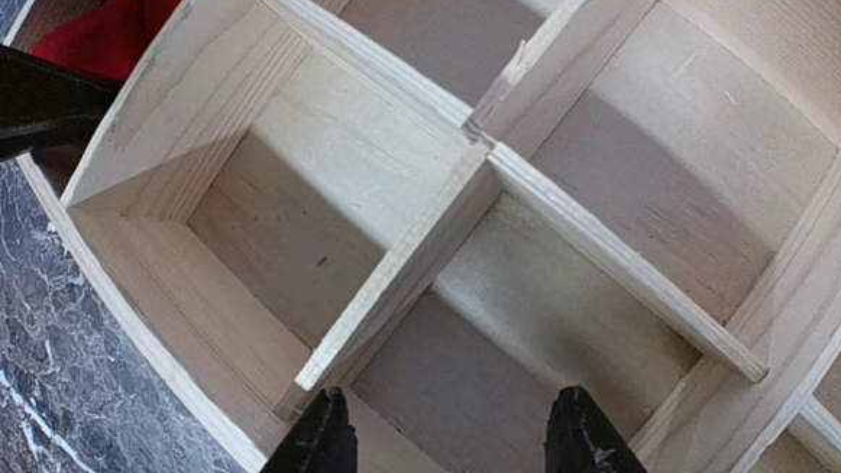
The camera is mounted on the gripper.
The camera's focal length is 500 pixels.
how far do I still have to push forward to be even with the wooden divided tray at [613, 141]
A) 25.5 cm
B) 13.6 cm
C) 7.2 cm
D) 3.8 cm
C
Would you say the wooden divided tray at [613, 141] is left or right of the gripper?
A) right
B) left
A
